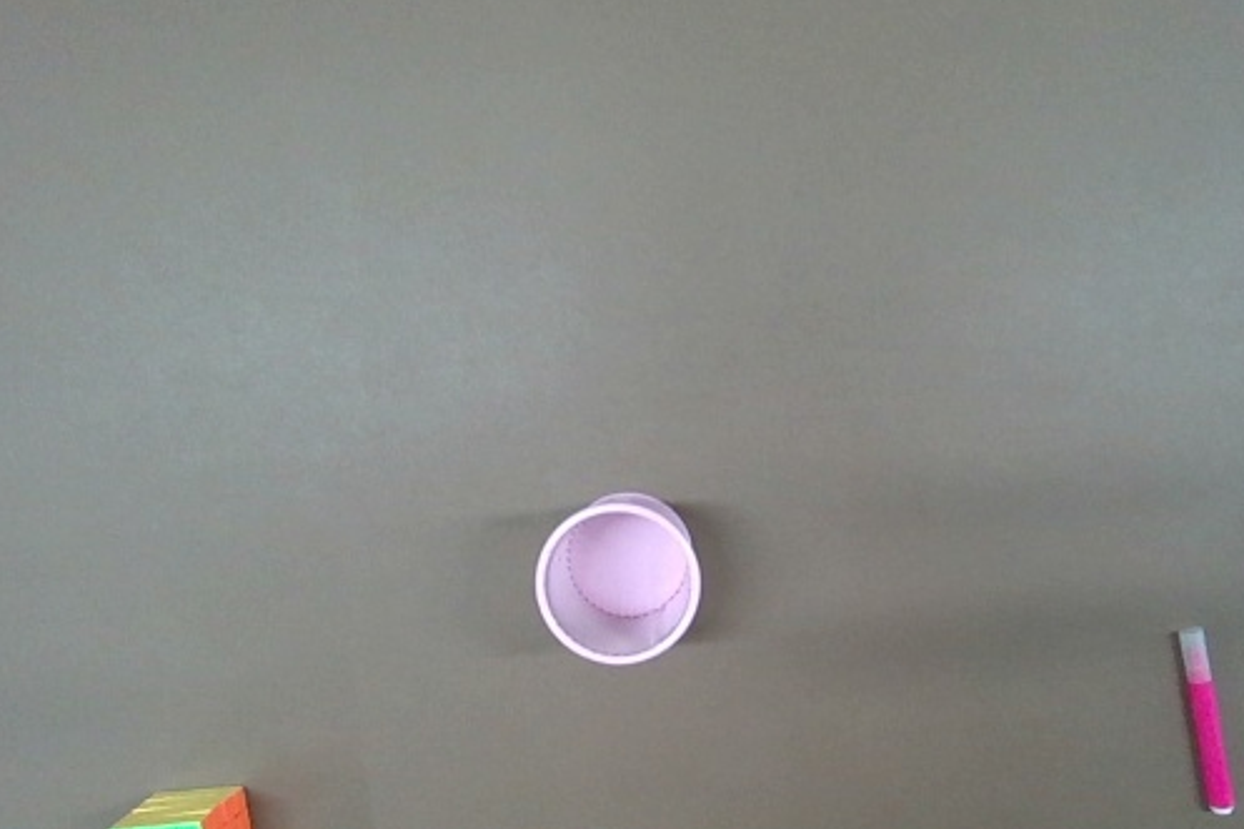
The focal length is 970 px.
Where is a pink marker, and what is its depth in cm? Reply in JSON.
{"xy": [1192, 639], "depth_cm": 64.5}
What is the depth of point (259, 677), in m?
0.64
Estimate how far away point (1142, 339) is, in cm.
61.6
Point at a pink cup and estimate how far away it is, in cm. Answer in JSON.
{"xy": [619, 569], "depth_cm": 62.2}
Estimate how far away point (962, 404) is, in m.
0.62
